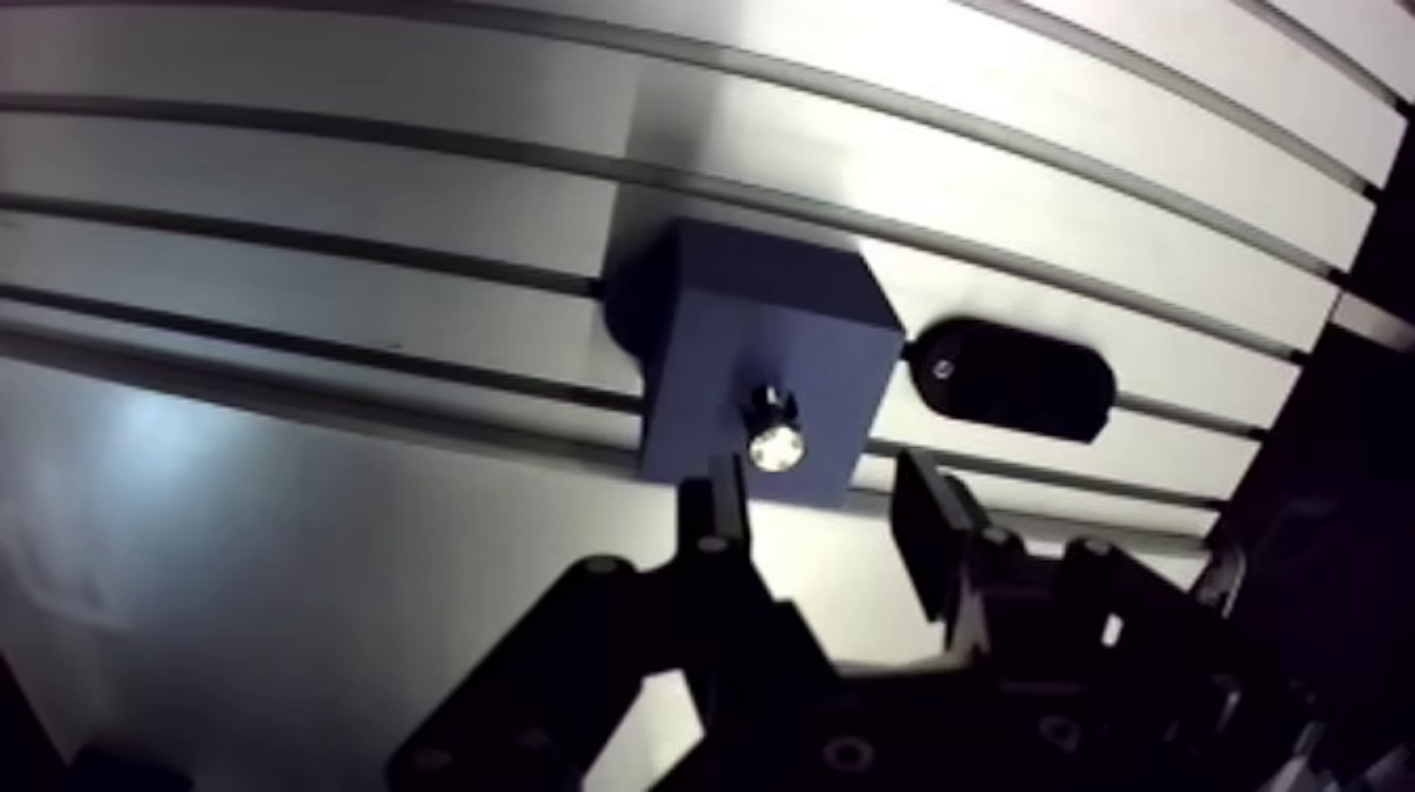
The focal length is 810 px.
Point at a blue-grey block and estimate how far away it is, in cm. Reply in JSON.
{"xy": [778, 321], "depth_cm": 25.1}
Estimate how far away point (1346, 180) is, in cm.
29.0
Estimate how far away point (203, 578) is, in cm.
38.9
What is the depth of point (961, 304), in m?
0.323
